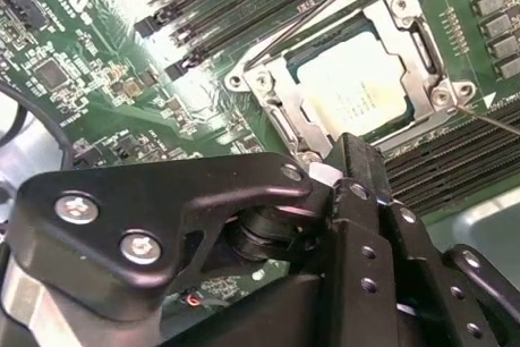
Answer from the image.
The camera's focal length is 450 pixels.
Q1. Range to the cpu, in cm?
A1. From the lens, the cpu is about 20.8 cm away.

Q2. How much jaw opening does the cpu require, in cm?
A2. The real width of the cpu is roughly 4.9 cm.

